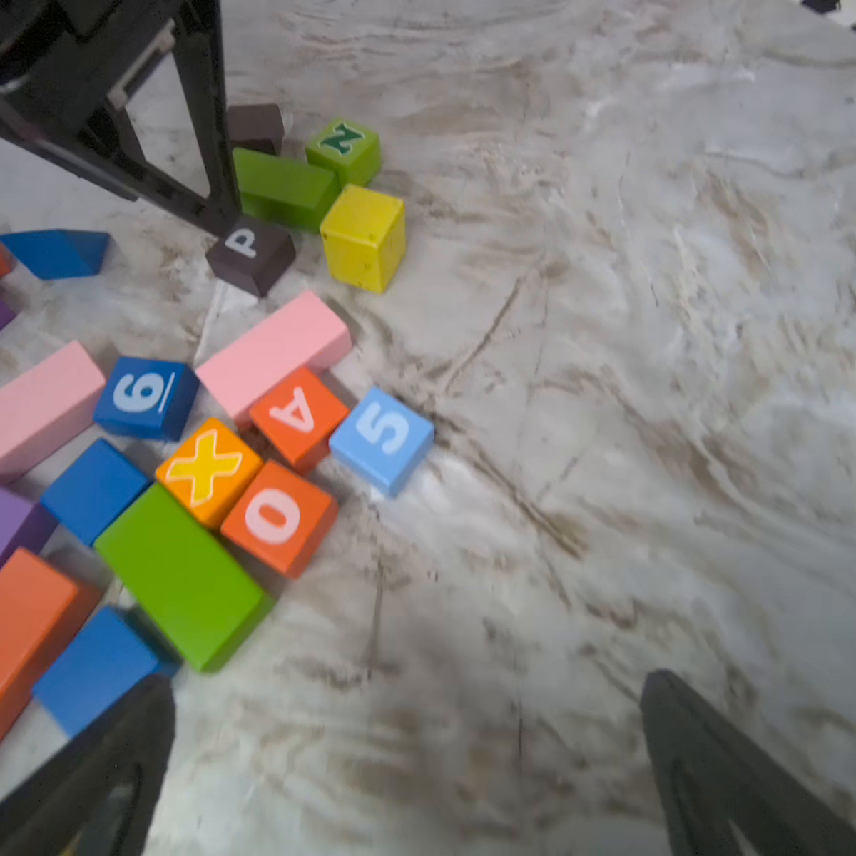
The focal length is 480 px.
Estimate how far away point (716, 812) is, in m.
0.080
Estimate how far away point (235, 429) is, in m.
0.202
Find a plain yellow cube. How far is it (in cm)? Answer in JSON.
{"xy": [364, 221], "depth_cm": 21.1}
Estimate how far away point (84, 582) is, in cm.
17.7
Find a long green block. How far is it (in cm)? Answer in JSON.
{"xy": [188, 583], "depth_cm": 16.1}
